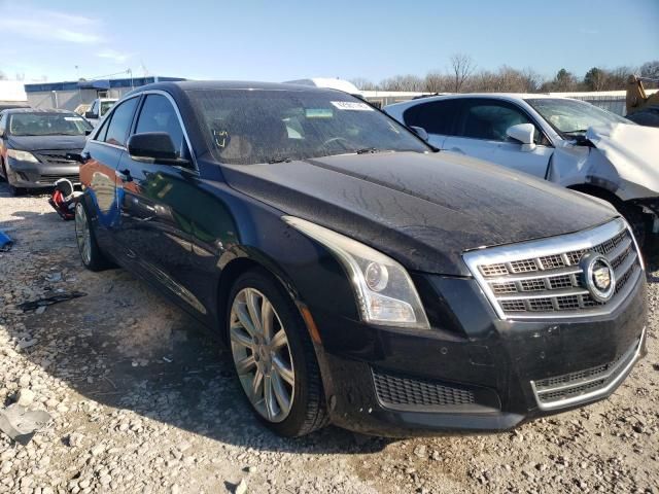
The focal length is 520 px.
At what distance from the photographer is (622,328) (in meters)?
2.19

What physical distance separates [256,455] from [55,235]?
204 inches

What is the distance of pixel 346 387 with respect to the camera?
6.81 ft

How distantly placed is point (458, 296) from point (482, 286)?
10 cm

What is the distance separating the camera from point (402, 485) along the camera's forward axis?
2.21 meters

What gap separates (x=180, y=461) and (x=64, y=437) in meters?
0.64

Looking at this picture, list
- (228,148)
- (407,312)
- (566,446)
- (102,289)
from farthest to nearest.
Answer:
(102,289), (228,148), (566,446), (407,312)

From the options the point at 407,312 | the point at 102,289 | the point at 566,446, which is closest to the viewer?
the point at 407,312

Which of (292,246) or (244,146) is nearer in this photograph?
(292,246)

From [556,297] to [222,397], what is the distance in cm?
180

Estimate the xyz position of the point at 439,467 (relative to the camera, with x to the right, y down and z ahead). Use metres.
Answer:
(0.48, 0.97, 2.31)

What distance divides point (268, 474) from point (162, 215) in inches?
67.1

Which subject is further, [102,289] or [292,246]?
[102,289]

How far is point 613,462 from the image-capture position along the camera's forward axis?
2.32m

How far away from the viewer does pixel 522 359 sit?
6.36ft

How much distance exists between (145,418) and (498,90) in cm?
4639

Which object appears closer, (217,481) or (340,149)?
(217,481)

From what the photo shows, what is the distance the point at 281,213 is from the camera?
2.37 meters

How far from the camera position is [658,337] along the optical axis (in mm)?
3557

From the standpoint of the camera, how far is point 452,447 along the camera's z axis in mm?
2436

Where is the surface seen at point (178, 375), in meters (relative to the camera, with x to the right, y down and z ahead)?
(-0.90, 0.76, 3.11)

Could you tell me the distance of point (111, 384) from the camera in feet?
9.91

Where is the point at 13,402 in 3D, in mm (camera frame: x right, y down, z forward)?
(-1718, 849, 2848)
